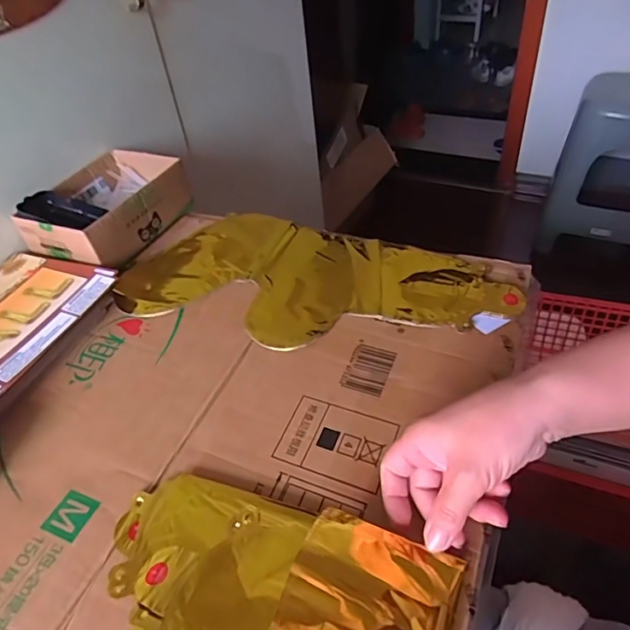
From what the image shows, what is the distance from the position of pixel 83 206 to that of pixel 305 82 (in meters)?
0.773

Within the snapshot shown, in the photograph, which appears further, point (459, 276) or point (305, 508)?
point (459, 276)

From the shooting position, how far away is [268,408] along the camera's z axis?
45.0 cm

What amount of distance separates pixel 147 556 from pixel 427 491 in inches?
8.03

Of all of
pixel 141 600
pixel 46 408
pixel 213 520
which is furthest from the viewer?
pixel 46 408

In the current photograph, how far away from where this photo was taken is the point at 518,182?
2232mm

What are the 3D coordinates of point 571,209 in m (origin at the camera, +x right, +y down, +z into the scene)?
(0.918, -0.378, 1.768)

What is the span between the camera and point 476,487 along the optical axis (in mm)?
306

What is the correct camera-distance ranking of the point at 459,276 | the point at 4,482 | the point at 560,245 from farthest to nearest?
the point at 560,245
the point at 459,276
the point at 4,482

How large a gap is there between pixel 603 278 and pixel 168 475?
6.316 feet

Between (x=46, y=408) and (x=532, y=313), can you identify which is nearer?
(x=46, y=408)

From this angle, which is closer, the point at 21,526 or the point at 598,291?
the point at 21,526

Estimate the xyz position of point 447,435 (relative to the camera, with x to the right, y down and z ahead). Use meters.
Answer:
(0.085, 0.077, 0.322)

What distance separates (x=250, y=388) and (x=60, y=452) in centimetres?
17.2

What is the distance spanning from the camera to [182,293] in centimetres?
57.6

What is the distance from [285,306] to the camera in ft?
1.792

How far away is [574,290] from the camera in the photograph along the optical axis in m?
1.952

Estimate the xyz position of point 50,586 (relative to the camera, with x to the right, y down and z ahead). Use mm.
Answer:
(-186, 190, 361)

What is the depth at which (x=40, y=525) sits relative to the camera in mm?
396

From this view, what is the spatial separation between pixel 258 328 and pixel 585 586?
62.8 cm

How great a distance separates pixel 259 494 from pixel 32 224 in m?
0.437

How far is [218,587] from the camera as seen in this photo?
0.337 m

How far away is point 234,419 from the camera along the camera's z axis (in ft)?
1.456
